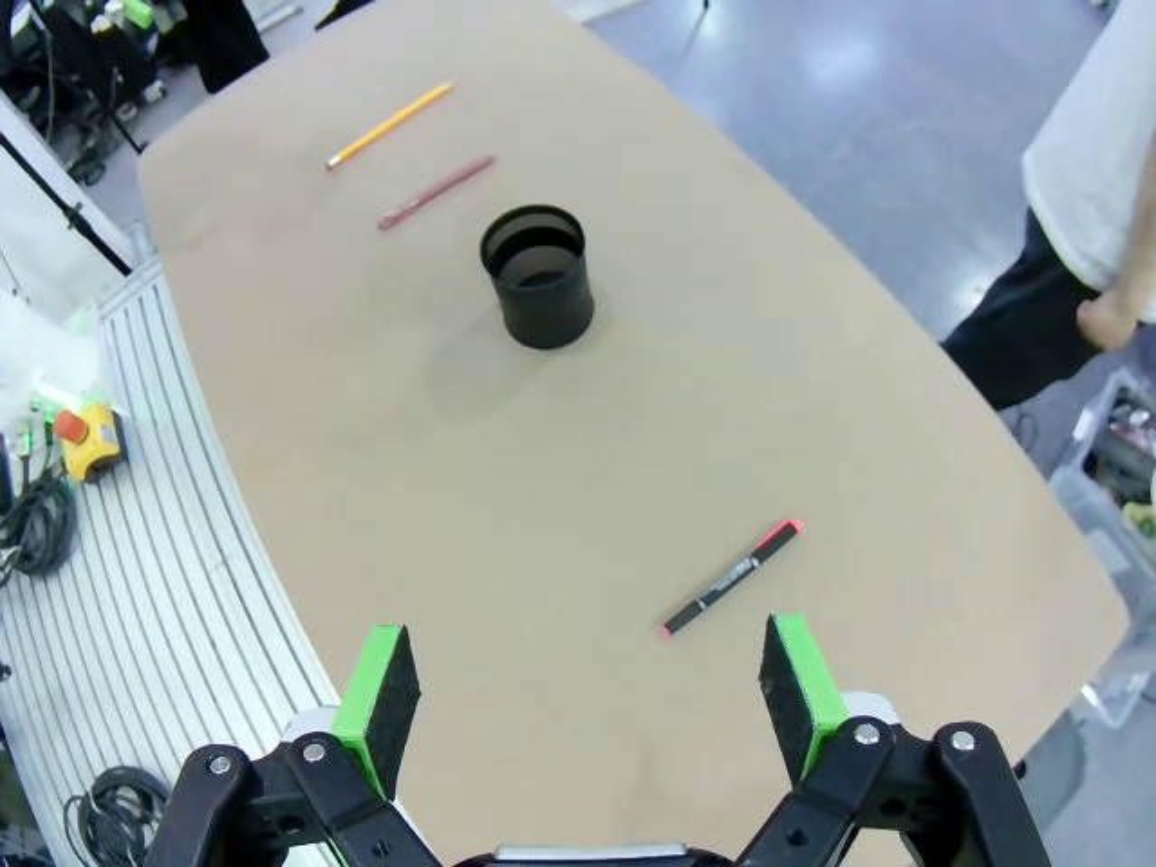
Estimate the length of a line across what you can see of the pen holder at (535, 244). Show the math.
Actual size ≈ 12.1 cm
Opposite edges: (527, 206), (546, 347)
Size in pixels = √((546 - 527)² + (347 - 206)²) = 142 px
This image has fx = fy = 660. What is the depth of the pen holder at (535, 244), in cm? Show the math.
Distance from the camera = focal length · actual size / size in pixels = 660 · 12.1 / 142 = 56.2 cm
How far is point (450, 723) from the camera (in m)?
0.47
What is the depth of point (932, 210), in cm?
169.5
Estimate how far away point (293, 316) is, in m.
0.61
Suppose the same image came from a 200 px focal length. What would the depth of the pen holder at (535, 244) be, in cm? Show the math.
Distance from the camera = focal length · actual size / size in pixels = 200 · 12.1 / 142 = 17.0 cm
